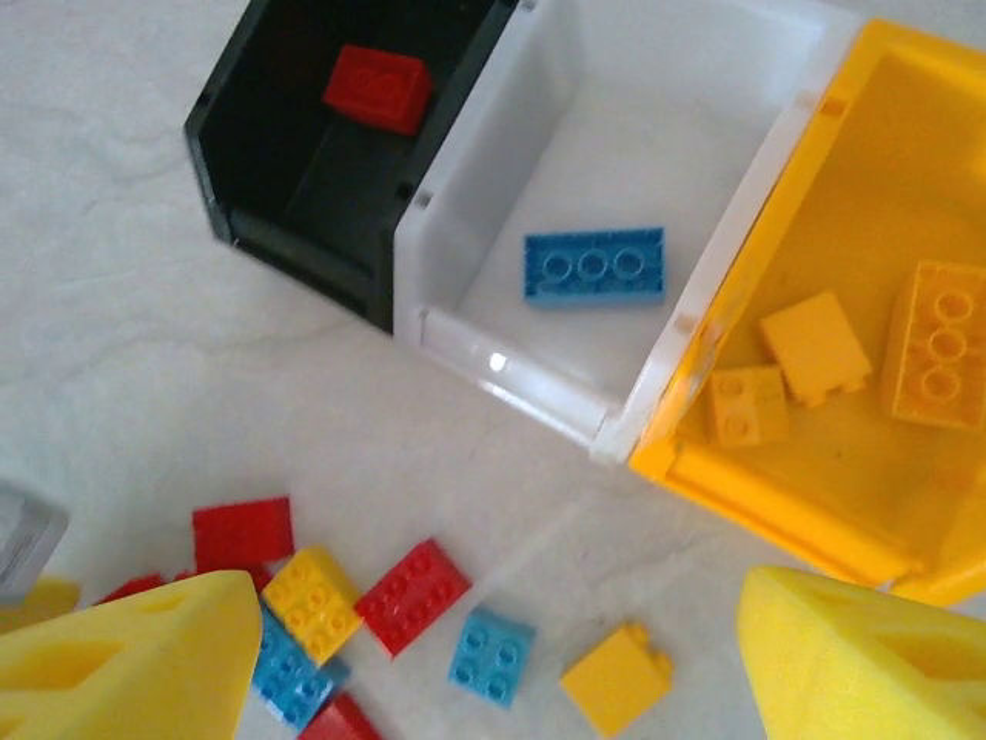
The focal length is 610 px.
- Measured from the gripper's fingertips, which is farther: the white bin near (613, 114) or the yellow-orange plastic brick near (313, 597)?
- The white bin.
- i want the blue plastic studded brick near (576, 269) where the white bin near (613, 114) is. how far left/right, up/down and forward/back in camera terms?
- 2.2 cm to the right, 8.2 cm up, 2.2 cm forward.
